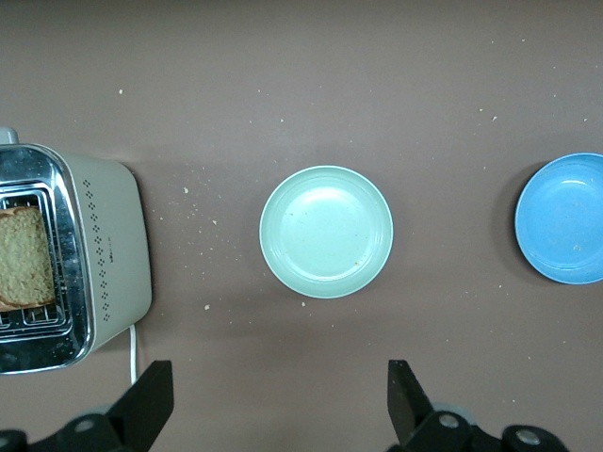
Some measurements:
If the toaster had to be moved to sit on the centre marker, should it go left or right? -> right
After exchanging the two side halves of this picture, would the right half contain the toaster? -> yes
